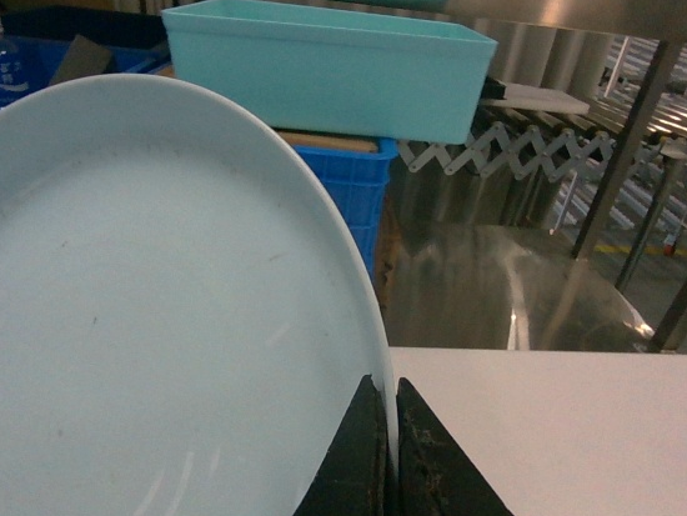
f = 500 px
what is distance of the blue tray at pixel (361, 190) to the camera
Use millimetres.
520 mm
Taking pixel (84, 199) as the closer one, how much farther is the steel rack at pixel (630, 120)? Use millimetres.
1066 mm
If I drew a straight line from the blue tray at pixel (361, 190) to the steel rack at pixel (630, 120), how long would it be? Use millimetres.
991 mm
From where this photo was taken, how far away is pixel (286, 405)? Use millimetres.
112 mm
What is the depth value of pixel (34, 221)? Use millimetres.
147 mm
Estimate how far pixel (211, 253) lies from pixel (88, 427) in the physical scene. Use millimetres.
56 mm
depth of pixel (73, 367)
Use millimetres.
134 mm
